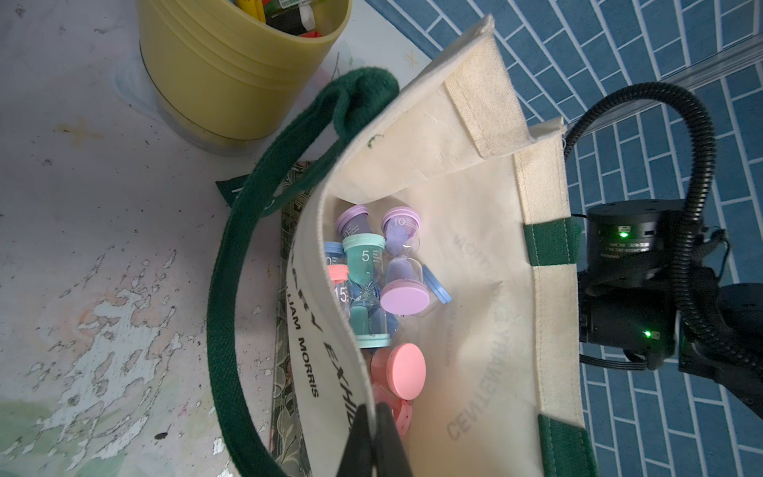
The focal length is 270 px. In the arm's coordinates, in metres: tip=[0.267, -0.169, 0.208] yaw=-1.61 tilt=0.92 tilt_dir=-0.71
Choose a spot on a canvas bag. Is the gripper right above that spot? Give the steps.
Canvas bag: at (475, 289)
Spot straight below the gripper: (240, 341)
Error right in the picture ≈ 0.178 m
Error up in the picture ≈ 0.045 m
Picture right, in the arm's axes = (cos(yaw), sin(yaw)) = (cos(-1.61), sin(-1.61)) = (-0.039, -0.999)
Picture up, in the arm's axes = (-sin(yaw), cos(yaw)) = (0.999, -0.039)
Move = error right × picture right + error up × picture up = 0.178 × (-0.039, -0.999) + 0.045 × (0.999, -0.039) = (0.038, -0.180) m
New position = tip + move = (0.267, -0.169) + (0.038, -0.180) = (0.305, -0.349) m
Length of the move = √(0.038² + (-0.180)²) = 0.184 m
Lined up (within 0.02 m)? 0.184 ≥ 0.02, so no
